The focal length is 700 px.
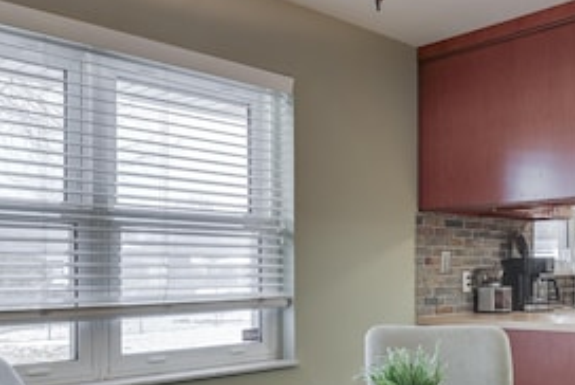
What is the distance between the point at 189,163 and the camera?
2844 millimetres

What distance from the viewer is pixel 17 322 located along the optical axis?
2233 mm

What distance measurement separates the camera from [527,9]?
134 inches

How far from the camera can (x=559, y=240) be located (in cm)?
486

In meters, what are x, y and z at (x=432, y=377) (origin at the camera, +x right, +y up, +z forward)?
(0.36, -0.46, 1.71)

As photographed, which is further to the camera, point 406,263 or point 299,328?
point 406,263

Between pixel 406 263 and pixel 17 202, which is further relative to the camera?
pixel 406 263

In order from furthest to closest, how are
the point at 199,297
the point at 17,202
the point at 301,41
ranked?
1. the point at 301,41
2. the point at 199,297
3. the point at 17,202

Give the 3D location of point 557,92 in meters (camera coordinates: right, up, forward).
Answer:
(1.25, 0.45, 3.36)

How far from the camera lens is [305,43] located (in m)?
3.33

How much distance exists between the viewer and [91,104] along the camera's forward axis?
257 centimetres

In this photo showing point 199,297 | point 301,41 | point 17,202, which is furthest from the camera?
point 301,41

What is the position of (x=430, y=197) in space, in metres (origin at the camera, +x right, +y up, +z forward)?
(0.76, -0.04, 3.79)

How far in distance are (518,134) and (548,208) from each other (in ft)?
2.36

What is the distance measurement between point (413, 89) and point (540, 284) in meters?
1.48

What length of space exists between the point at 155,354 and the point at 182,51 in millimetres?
1179

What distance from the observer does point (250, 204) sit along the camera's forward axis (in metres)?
3.06

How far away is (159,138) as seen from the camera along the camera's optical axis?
2.78 m

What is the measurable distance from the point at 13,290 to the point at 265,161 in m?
1.26

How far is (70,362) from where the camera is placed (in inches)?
95.2

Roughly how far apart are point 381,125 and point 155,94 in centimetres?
132

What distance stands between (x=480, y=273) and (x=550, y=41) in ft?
4.50
